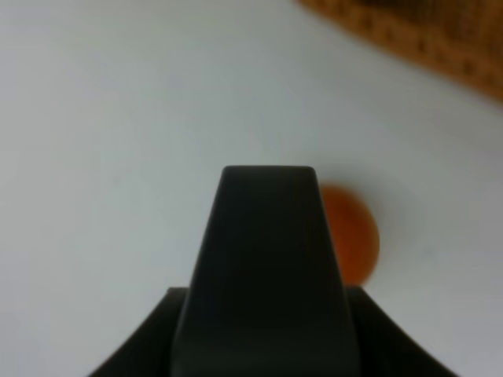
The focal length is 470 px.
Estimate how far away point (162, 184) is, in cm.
33.2
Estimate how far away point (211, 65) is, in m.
0.32
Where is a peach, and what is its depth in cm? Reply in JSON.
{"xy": [355, 239], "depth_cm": 28.2}
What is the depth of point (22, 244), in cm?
34.4
